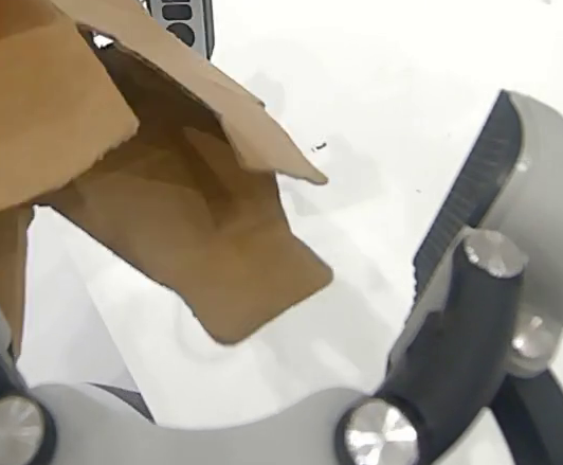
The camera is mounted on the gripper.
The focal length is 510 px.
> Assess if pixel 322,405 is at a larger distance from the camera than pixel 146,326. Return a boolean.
False
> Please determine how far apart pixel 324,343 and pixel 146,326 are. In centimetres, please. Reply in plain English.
I get 12.5 cm.
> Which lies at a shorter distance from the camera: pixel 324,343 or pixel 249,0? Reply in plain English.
That would be pixel 324,343.
